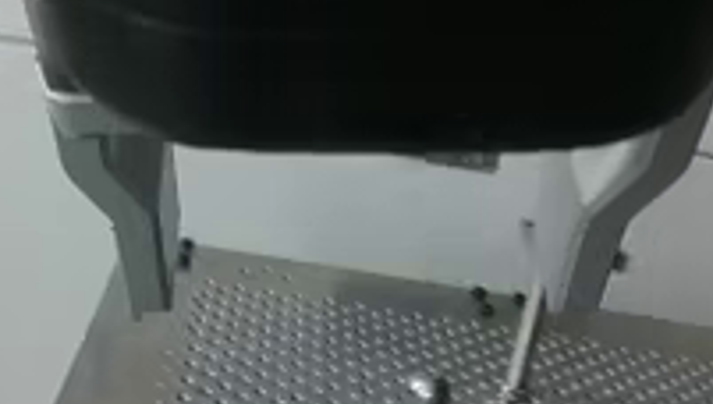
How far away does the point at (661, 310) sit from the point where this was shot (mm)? 1311 millimeters
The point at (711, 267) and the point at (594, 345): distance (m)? 0.619 meters
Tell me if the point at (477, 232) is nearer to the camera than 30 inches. no
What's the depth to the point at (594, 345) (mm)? 730 millimeters
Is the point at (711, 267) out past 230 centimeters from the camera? no
